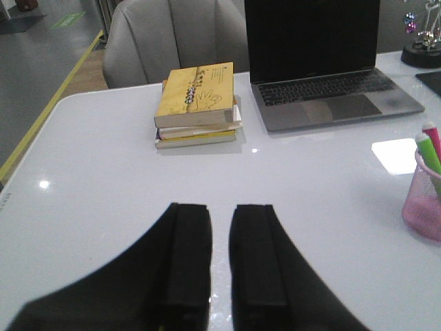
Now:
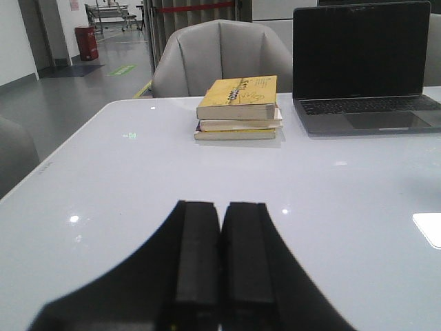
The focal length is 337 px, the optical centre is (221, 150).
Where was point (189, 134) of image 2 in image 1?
[150, 141]
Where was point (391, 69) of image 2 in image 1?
[345, 45]
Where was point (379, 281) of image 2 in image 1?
hidden
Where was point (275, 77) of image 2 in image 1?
[231, 65]
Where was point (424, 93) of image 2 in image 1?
[376, 66]
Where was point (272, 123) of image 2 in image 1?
[232, 125]
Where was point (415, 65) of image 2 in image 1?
[368, 40]
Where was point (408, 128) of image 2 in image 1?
[360, 118]
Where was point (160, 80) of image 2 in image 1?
[112, 63]
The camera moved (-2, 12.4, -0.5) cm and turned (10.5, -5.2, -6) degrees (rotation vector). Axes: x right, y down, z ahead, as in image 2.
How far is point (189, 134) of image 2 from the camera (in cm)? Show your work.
Match in image 1: (150, 141)
Lens distortion: small
With the camera's turn undone = (150, 141) rotated by (-10.5, 5.2, 6) degrees = (179, 197)
Parallax in y = 197 - 134 = 63 px
Pixels from centre = 197 - 150 = 47 px
Depth = (focal length * move down - pixels from centre * move ahead) / parallax = (337 * 12.4 - 47 * (-0.5)) / 63 = (4178.8 - (-23.5)) / 63 = 4202.3 / 63 = 66.7 cm
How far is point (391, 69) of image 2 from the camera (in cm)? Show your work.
Match in image 1: (345, 45)
Lens distortion: small
With the camera's turn undone = (345, 45) rotated by (-10.5, 5.2, 6) degrees = (383, 122)
Parallax in y = 122 - 69 = 53 px
Pixels from centre = 122 - 150 = -28 px
Depth = (focal length * move down - pixels from centre * move ahead) / parallax = (337 * 12.4 - (-28) * (-0.5)) / 53 = (4178.8 - 14) / 53 = 4164.8 / 53 = 78.6 cm
